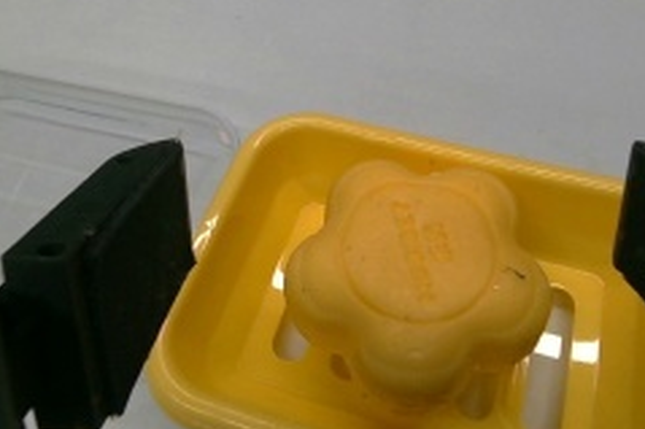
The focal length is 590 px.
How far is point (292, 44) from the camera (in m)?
0.248
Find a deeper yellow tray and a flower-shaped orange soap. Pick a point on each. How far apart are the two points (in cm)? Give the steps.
Deeper yellow tray: pixel (595, 411), depth ≈ 15.2 cm
Flower-shaped orange soap: pixel (419, 295), depth ≈ 13.3 cm
Gap across the image ≈ 6.0 cm
Depth gap = 15.2 - 13.3 = 1.9 cm
Distance = √(gap across the image² + depth gap²) = √(6.0² + 1.9²) = 6.3 cm
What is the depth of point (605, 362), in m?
0.157
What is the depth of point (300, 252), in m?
0.144
